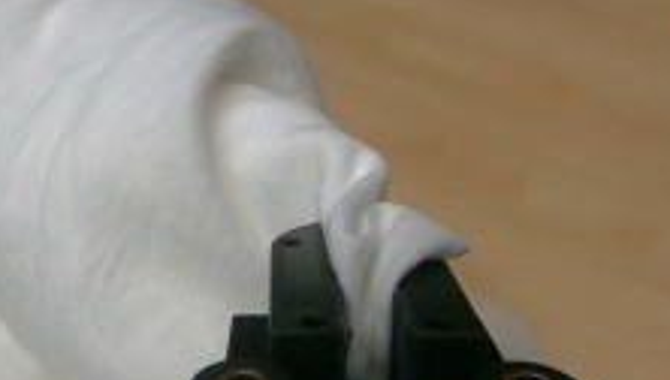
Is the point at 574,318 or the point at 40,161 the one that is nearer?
the point at 40,161

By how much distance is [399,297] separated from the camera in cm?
8.6

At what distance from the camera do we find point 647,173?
0.879ft

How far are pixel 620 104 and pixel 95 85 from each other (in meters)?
0.246

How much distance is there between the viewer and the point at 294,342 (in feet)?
0.244

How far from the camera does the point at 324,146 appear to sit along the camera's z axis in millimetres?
112

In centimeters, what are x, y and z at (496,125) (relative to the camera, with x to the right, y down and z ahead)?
(7.0, -2.8, 29.7)

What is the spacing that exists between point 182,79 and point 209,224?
2.7 centimetres

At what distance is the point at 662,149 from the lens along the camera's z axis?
0.911ft

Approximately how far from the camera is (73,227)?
120 millimetres

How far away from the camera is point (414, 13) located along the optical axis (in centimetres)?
37.8

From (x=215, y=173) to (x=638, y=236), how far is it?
0.615ft

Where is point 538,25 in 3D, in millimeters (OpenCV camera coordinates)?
(104, -84, 356)

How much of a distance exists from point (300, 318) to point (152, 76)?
6.3 cm

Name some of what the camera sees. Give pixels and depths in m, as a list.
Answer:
- fabric (369, 230): 0.096 m

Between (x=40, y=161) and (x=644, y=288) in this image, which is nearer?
(x=40, y=161)

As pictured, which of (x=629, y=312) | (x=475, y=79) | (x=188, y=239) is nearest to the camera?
(x=188, y=239)

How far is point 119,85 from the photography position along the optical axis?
0.122 m
